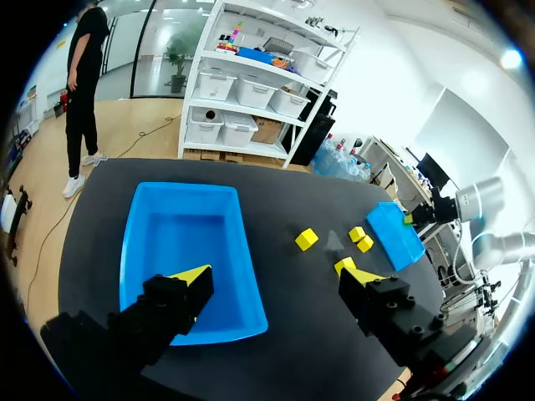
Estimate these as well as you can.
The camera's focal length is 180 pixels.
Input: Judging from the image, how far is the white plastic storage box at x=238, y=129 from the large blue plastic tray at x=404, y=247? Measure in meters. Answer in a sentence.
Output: In the real scene, the white plastic storage box at x=238, y=129 and the large blue plastic tray at x=404, y=247 are separated by 1.42 meters, point to point.
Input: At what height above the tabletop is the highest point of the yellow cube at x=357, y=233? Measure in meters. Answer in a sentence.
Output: Measured up from the tabletop, the highest point of the yellow cube at x=357, y=233 is at 0.03 meters.
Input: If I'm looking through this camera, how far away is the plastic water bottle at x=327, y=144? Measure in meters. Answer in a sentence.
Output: Along the camera's viewing axis, the plastic water bottle at x=327, y=144 is 1.92 meters out.
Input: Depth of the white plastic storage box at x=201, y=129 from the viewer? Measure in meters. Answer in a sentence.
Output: In this image, the depth of the white plastic storage box at x=201, y=129 is roughly 1.28 meters.
